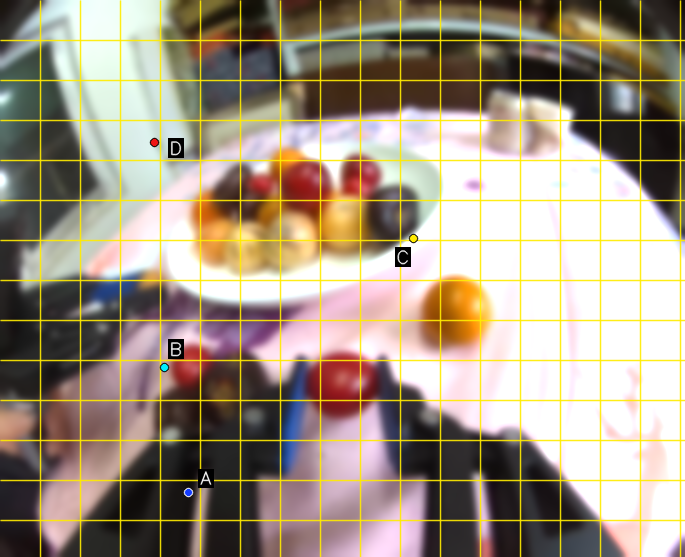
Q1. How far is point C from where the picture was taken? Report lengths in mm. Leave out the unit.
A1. 156

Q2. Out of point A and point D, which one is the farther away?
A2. point D

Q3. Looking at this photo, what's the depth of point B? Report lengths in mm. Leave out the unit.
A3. 169

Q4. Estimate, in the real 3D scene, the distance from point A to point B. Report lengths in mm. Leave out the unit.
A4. 152

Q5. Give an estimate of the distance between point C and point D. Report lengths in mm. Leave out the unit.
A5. 1521

